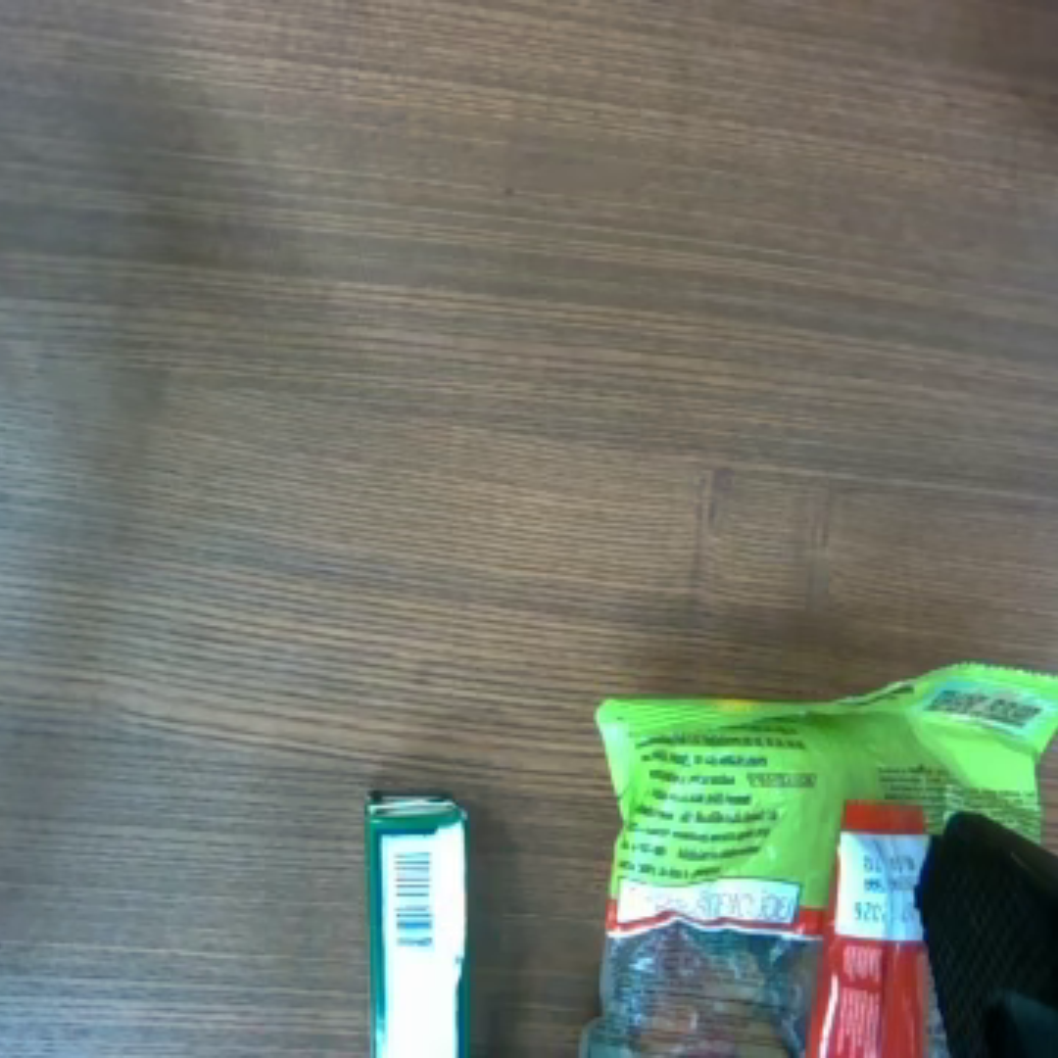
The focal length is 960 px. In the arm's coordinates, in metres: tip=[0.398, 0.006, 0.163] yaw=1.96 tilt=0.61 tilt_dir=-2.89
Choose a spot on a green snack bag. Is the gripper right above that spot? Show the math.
Green snack bag: pixel (736, 774)
Spot straight below the gripper: (391, 740)
Gap right in the picture ≈ 0.085 m
Gap up in the picture ≈ -0.006 m
Picture right, in the arm's axes = (cos(yaw), sin(yaw)) = (cos(1.96), sin(1.96)) = (-0.379, 0.925)
Picture up, in the arm's axes = (-sin(yaw), cos(yaw)) = (-0.925, -0.379)
Move = gap right * picture right + gap up * picture up = 0.085 * (-0.379, 0.925) + (-0.006) * (-0.925, -0.379) = (-0.027, 0.081) m
Goal = tip + move = (0.398, 0.006) + (-0.027, 0.081) = (0.371, 0.087) m
Distance to move = sqrt((-0.027)^2 + 0.081^2) = 0.085 m
Lined up (within 0.02 m)? 0.085 >= 0.02, so no
